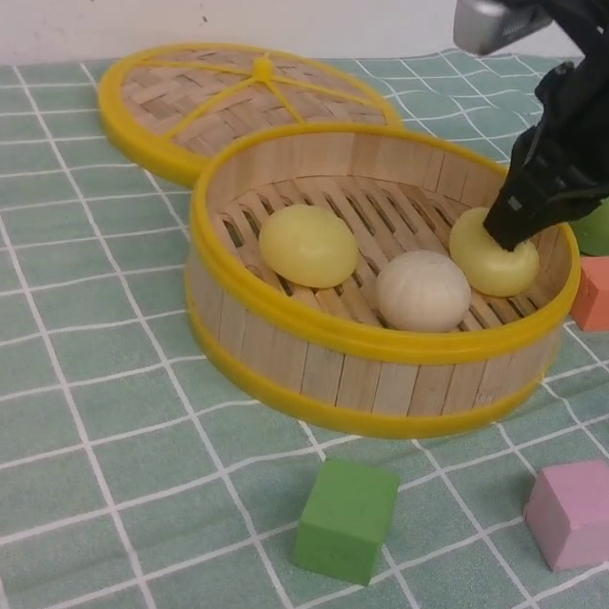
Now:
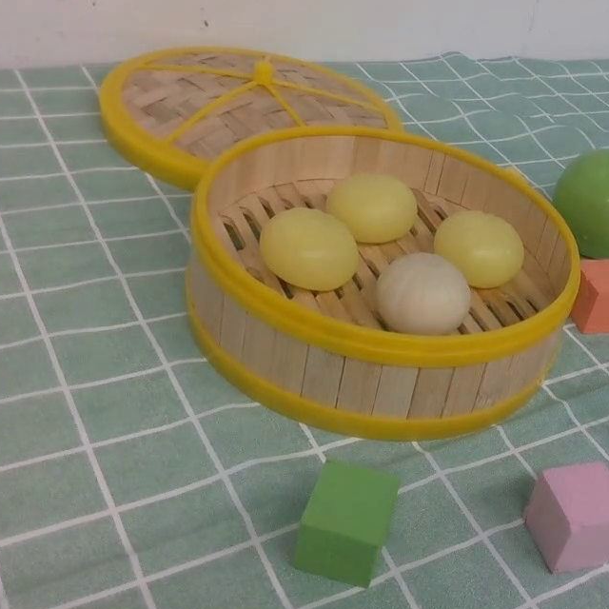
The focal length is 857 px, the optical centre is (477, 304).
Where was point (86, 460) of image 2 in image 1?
[85, 457]
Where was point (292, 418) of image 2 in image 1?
[291, 415]
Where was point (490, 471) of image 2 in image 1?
[490, 469]
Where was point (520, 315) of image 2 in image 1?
[520, 312]
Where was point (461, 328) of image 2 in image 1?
[460, 326]
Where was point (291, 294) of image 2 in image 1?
[291, 291]
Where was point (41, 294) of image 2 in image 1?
[40, 291]
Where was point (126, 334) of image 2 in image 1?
[125, 331]
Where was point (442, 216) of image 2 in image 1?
[441, 213]
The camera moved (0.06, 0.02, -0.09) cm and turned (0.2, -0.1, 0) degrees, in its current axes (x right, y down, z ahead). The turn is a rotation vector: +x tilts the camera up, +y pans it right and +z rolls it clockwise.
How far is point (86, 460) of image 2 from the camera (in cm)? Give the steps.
Match in image 1: (85, 457)
Lens distortion: small
Corrected for the turn = (85, 457) rotated by (-0.2, 0.1, 0) degrees = (87, 460)
Parallax in x = 87 - 86 = 1 px, too small to triangulate
Depth by eye ~ 37.9 cm
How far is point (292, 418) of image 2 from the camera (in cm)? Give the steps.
Match in image 1: (291, 415)
Lens distortion: small
Corrected for the turn = (291, 415) rotated by (-0.2, 0.1, 0) degrees = (292, 418)
Parallax in x = 292 - 292 = 0 px, too small to triangulate
Depth by eye ~ 42.9 cm
